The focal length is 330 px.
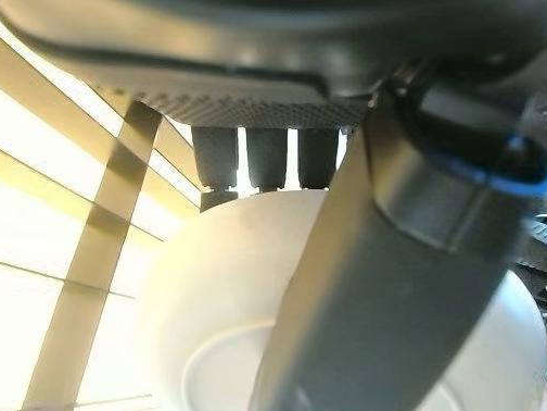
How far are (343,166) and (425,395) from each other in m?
0.056

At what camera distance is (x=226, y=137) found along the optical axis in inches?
4.89

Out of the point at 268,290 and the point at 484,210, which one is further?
the point at 268,290

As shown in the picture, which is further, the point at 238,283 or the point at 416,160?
the point at 238,283

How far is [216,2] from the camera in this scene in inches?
2.05

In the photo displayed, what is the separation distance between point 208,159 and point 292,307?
0.244ft

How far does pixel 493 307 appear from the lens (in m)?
0.095

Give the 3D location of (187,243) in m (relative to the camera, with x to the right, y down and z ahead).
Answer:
(-0.028, 0.013, 0.111)

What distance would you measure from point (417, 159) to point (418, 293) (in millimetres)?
27

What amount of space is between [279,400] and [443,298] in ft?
0.158

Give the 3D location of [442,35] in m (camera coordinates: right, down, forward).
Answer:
(0.026, -0.026, 0.050)

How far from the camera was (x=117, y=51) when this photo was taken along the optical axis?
60 mm

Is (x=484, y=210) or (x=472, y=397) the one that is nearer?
(x=484, y=210)

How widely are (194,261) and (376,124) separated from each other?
7.1cm

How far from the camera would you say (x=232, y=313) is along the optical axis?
96 mm

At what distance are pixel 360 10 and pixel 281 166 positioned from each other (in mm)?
89

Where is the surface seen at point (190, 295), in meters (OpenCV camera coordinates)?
(-0.025, 0.028, 0.103)

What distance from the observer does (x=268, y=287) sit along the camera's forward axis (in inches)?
3.71

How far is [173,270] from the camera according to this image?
11.0 centimetres

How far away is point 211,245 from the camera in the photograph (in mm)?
104

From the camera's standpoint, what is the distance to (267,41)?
2.20 inches
